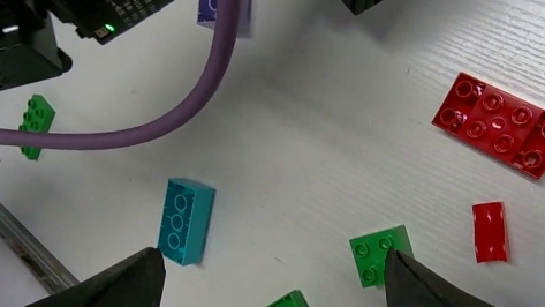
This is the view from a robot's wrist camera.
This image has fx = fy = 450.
For the shortest reach from an image edge to the cyan lego at (186,221), should the arm enter from the left or right edge? Answer: Left
Where would the cyan lego at (186,221) land, bottom or top, once the image is given a quarter-turn clockwise? Answer: Top
